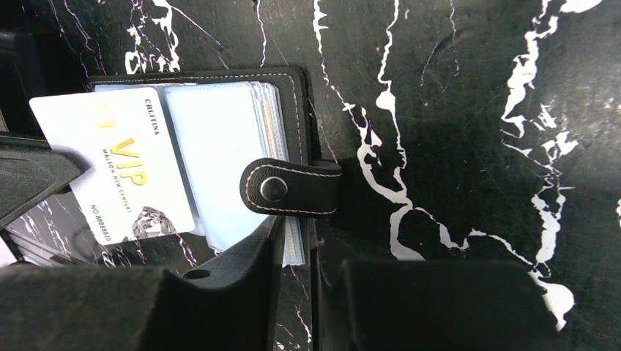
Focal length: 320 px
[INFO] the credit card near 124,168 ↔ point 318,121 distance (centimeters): 10.5
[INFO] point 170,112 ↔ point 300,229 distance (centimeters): 8.8
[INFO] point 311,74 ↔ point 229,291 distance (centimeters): 9.1
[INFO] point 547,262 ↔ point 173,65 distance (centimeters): 18.2
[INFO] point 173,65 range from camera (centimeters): 16.1
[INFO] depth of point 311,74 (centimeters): 12.3
